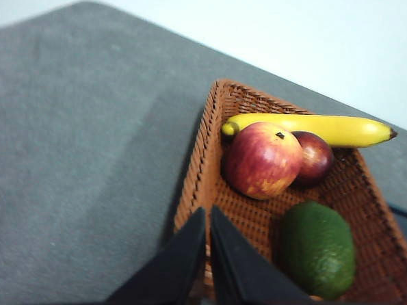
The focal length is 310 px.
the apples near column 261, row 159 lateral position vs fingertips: 4.7 cm right.
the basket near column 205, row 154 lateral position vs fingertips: 0.4 cm left.
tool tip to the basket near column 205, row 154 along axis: 12.6 cm.
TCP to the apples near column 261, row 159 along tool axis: 14.9 cm.
